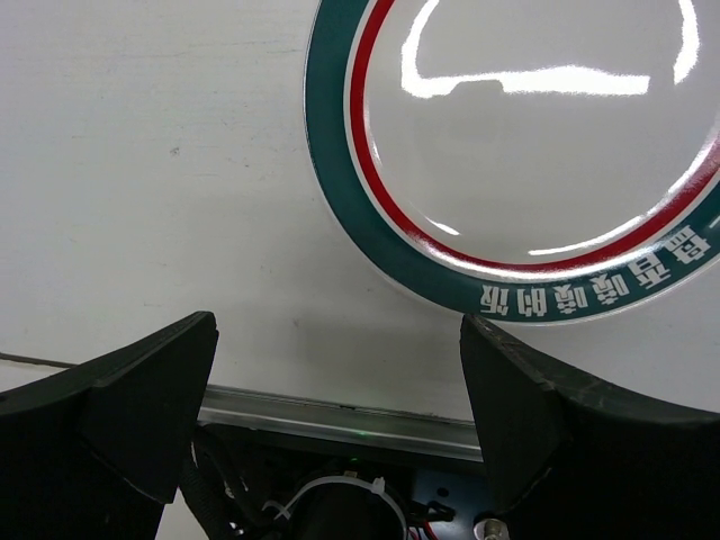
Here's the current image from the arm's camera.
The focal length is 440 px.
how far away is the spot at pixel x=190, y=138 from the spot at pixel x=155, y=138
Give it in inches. 0.7 inches
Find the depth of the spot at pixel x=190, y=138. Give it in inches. 8.2 inches
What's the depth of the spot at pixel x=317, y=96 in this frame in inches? 7.1 inches
